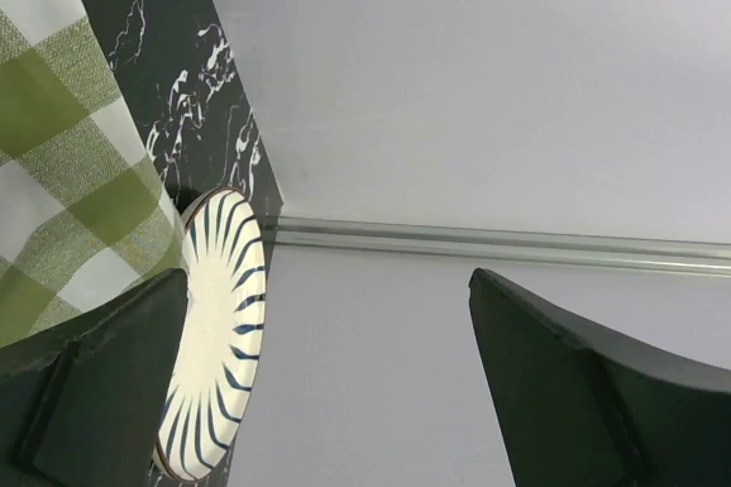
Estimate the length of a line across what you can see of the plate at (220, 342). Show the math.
Actual size ≈ 20.2 cm
Edges: (198, 479), (233, 190)
Size in the image = √((233 - 198)² + (479 - 190)²) = 291 px
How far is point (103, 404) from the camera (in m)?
0.096
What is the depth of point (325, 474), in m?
0.489
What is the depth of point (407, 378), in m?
0.530
